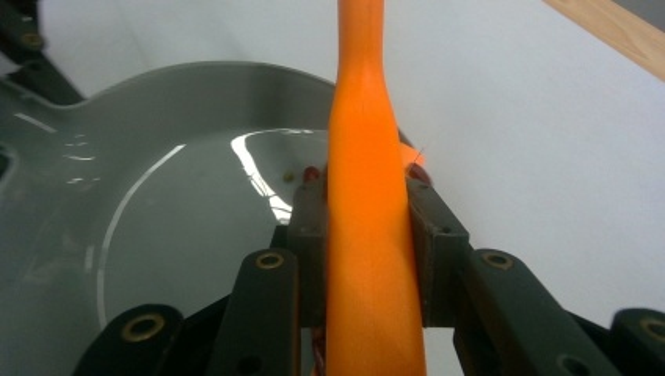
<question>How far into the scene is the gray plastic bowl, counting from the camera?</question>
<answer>17.5 centimeters</answer>
